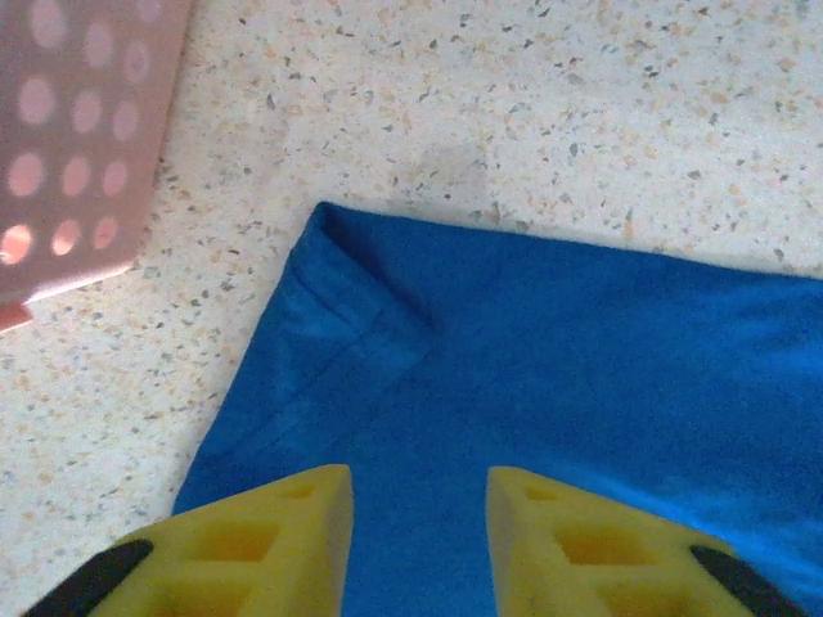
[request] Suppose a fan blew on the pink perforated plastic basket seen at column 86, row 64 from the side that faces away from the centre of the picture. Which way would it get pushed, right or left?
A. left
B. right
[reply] B
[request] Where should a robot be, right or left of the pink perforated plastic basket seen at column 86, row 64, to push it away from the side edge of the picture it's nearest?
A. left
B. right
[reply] A
